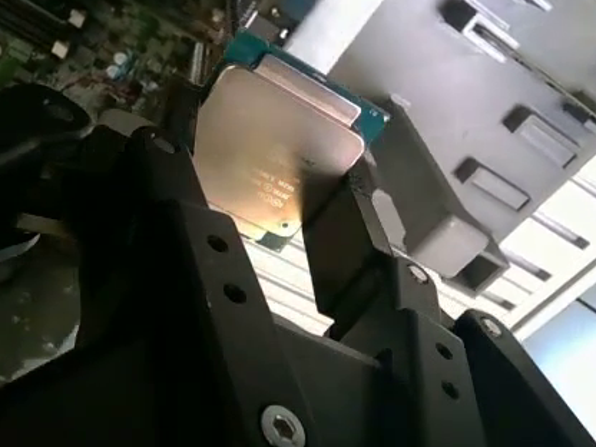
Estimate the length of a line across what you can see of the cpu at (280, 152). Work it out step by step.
True span ≈ 4.0 cm
Edges: (202, 104), (331, 184)
Apparent span = √((331 − 202)² + (184 − 104)²) = 152 px
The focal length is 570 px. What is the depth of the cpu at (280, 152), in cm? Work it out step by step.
Depth = focal length × true span / apparent span = 570 × 4.0 / 152 = 15.0 cm
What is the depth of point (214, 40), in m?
0.263
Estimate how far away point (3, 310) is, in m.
0.344
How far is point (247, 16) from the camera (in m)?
0.230
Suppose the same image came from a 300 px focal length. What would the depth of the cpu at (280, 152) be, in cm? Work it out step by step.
Depth = focal length × true span / apparent span = 300 × 4.0 / 152 = 7.9 cm
